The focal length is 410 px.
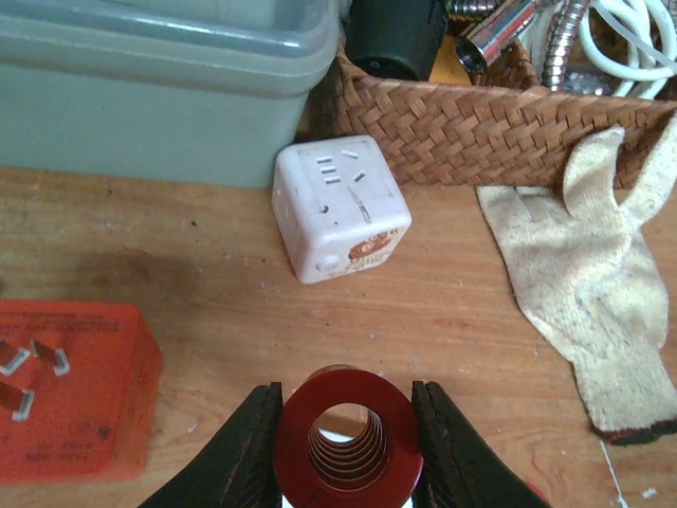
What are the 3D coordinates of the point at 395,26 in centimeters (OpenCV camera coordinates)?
(2.4, -11.1, 19.7)

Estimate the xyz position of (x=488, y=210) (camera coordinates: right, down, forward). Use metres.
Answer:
(0.099, -0.034, 0.287)

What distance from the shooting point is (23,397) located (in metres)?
0.135

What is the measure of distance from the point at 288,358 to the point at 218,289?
54 mm

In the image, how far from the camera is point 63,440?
132 mm

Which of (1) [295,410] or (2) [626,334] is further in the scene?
(2) [626,334]

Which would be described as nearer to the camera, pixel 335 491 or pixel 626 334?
pixel 335 491

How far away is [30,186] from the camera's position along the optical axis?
23.0 cm

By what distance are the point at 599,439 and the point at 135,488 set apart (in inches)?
9.65

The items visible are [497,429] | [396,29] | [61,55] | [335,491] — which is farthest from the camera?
[497,429]

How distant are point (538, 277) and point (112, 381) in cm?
23.1

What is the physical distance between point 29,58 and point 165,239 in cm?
10.4

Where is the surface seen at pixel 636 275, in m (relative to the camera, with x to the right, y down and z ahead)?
(0.199, 0.011, 0.279)

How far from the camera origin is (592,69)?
269 mm

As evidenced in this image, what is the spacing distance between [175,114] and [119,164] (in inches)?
2.48

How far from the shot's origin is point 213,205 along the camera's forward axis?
0.817ft

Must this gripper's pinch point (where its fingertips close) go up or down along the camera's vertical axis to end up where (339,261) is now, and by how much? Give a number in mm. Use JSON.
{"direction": "up", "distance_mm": 32}

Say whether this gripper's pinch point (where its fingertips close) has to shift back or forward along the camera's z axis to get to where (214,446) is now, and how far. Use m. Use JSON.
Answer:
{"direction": "back", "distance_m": 0.032}

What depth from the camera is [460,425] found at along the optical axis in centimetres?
6.9

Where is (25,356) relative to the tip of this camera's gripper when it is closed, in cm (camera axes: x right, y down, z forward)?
(-11.1, 0.0, 4.5)

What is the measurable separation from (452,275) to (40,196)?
9.68 inches

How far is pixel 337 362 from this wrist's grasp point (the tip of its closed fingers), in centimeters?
13.0

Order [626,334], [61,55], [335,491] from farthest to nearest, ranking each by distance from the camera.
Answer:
[626,334], [61,55], [335,491]

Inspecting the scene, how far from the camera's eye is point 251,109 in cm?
18.3

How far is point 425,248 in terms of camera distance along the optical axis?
26.8 centimetres

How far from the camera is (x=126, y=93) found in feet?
0.563

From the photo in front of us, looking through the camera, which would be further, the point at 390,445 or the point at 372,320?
the point at 372,320
